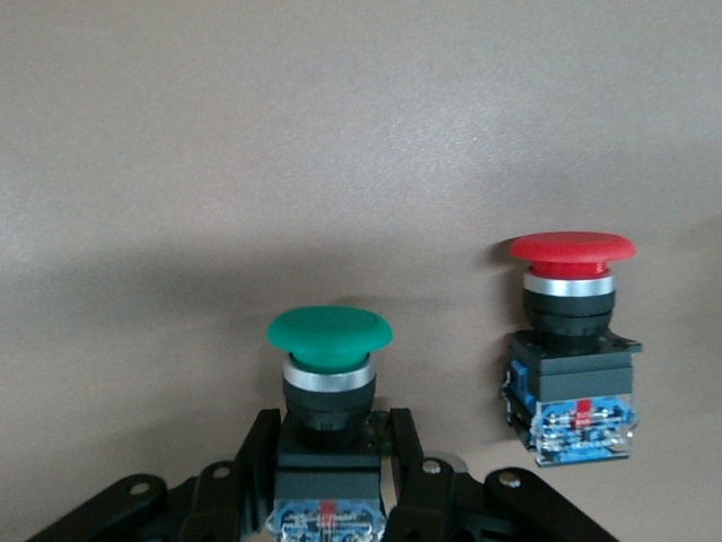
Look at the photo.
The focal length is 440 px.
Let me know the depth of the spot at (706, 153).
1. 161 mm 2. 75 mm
1.
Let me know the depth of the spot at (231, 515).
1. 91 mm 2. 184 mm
1.
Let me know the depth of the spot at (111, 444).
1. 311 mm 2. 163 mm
2.
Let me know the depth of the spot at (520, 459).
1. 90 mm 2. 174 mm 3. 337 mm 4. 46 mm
2.
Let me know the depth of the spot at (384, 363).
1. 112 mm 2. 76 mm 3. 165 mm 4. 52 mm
3.
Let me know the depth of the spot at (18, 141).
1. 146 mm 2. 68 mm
1.
